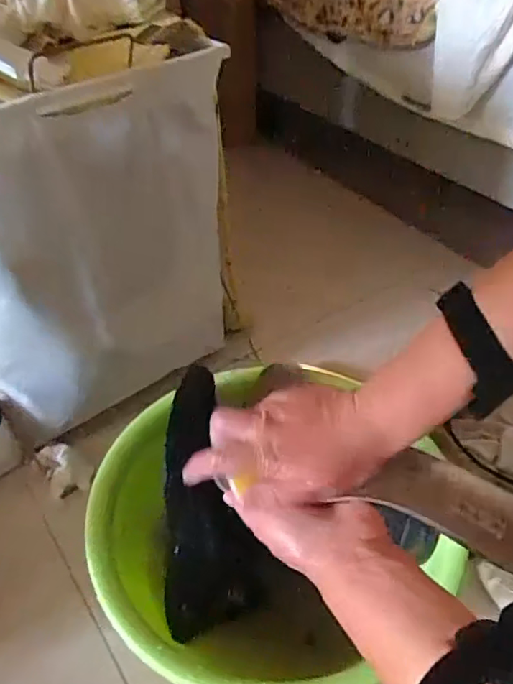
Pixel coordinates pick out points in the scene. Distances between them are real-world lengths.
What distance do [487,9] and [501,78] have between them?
98 millimetres

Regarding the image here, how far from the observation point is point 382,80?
1.122 m

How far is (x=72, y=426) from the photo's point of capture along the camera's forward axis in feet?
2.480

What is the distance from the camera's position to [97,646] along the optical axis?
573 millimetres

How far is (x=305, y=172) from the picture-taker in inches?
55.07

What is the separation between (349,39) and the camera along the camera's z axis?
1.125 m

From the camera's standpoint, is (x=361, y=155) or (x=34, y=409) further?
(x=361, y=155)

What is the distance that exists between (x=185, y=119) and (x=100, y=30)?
157mm

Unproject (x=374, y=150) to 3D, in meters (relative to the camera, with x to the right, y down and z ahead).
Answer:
(0.255, -0.410, 1.246)

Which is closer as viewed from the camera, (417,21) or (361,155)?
(417,21)

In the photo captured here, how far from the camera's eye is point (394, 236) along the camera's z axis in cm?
125.8

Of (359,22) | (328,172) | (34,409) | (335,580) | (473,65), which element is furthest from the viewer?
(328,172)

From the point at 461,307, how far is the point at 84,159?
397 mm

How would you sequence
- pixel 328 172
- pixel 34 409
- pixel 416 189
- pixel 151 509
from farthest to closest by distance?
1. pixel 328 172
2. pixel 416 189
3. pixel 34 409
4. pixel 151 509

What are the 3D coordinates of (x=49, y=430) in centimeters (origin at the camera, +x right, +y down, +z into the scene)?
(-28.4, 12.2, 75.1)

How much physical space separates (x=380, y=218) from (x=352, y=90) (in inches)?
10.71

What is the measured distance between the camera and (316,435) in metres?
0.372

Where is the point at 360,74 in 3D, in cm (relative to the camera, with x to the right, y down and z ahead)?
(20.5, -52.5, 115.1)

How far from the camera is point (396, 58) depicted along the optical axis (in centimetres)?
106.6

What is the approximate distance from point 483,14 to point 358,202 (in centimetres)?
49.2

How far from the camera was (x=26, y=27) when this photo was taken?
0.626 metres

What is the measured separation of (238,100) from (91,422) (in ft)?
4.746

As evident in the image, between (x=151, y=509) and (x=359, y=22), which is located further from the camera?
(x=359, y=22)
